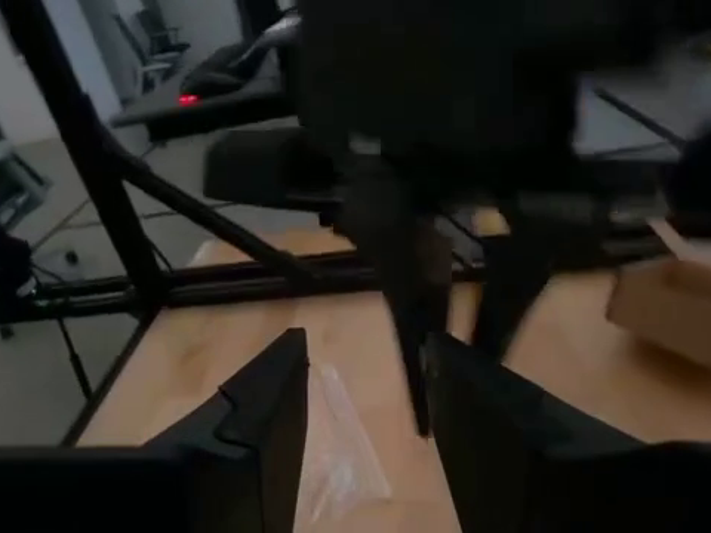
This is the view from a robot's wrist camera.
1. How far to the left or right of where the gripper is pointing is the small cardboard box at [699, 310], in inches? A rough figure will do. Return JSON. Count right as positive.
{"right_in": 11}
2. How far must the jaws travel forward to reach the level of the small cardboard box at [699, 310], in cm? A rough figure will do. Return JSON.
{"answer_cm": 24}
